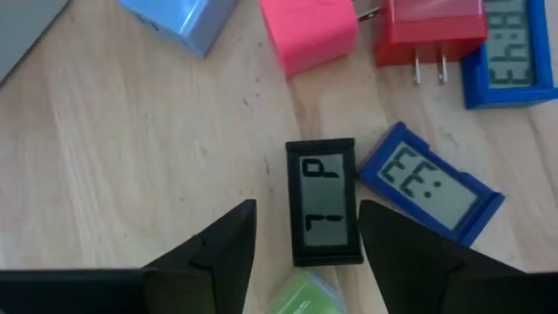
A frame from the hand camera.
### teleop check: sideways distance from claw to the grey display at (323, 174)? Give it in cm. No need to be exact. Leave out the unit. Use signs: + is right.
1

### Compared with the jaws, is the red block at (432, 27) on the left or the right?
right

### How far does the arm still need to advance before the fingertips are even with the pink block at (310, 25)? Give it in cm. No need to be exact. Leave out the unit.
4

